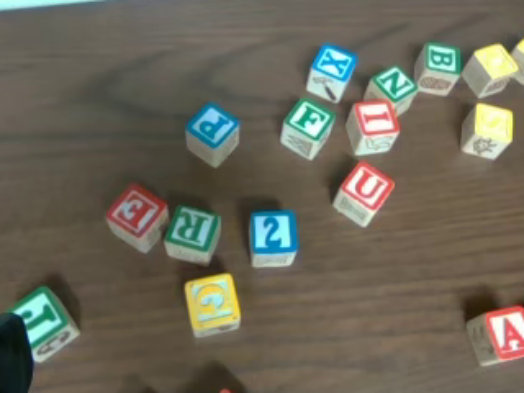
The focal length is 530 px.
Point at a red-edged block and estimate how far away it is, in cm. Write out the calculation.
Location: (136, 216)
Endpoints: (114, 201), (161, 232)
Size in pixels = sqrt((161 - 114)**2 + (232 - 201)**2) = 56 px
Actual size ~ 3.7 cm
Depth = focal length * actual size / size in pixels = 530 * 3.7 / 56 = 35.0 cm
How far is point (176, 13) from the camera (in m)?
0.47
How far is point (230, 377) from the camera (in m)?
0.34
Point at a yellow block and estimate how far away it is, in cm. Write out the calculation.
Location: (213, 303)
Endpoints: (206, 277), (217, 326)
Size in pixels = sqrt((217 - 206)**2 + (326 - 277)**2) = 50 px
Actual size ~ 3.1 cm
Depth = focal length * actual size / size in pixels = 530 * 3.1 / 50 = 32.9 cm
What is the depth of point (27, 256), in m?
0.36
